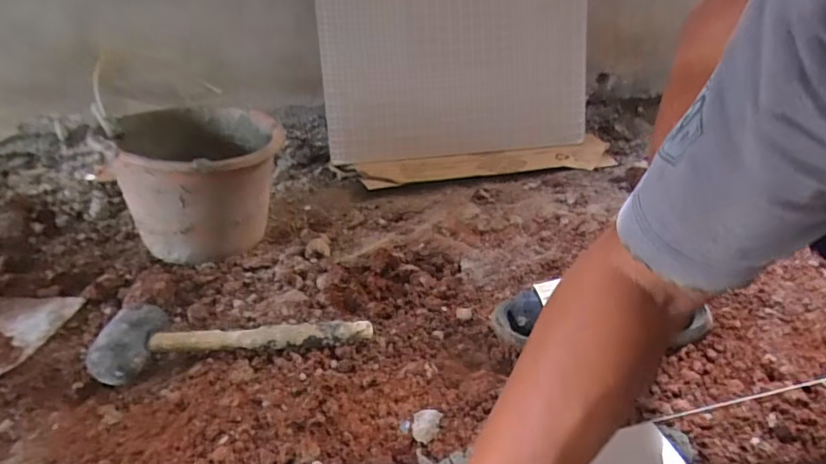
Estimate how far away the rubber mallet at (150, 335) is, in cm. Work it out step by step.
Opposite edges: (89, 374), (366, 320)
Real size ≈ 34.0 cm
Size in pixels = √((366 - 89)² + (374 - 320)²) = 282 px
Focal length ≈ 500 px
Depth = focal length · real size / size in pixels = 500 · 34.0 / 282 = 60.3 cm
